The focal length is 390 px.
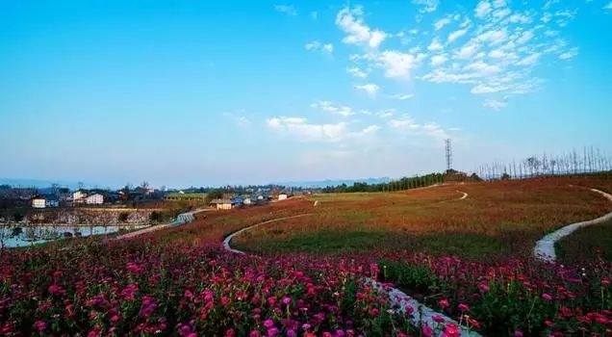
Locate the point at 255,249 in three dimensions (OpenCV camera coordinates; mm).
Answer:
(-2429, 3910, 18562)

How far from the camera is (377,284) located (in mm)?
6172

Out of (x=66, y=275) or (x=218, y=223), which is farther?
(x=218, y=223)

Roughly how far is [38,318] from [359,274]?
192 inches

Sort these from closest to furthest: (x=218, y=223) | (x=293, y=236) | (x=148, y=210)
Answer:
(x=293, y=236) < (x=218, y=223) < (x=148, y=210)

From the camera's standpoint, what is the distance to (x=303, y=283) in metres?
5.73

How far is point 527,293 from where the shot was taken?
5676mm

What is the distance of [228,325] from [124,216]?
67.5 metres

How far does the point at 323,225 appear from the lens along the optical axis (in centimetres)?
2814

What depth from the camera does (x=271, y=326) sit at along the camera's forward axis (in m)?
3.74

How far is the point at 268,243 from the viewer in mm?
20891

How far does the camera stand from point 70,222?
44.8 meters

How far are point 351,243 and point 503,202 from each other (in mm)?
28355

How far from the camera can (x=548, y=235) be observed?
20.5 m

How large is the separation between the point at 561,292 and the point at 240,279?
15.6 feet

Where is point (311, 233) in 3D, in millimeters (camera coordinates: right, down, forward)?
(337, 4135, 24578)

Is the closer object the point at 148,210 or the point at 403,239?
the point at 403,239

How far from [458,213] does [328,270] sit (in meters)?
27.2

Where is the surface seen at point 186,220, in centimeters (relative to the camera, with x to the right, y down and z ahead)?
(-1477, 635, 4759)

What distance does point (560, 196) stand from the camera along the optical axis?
43.5 metres

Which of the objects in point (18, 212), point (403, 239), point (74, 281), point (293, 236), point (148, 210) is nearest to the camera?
point (74, 281)

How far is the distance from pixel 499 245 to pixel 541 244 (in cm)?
185

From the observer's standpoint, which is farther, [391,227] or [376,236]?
[391,227]
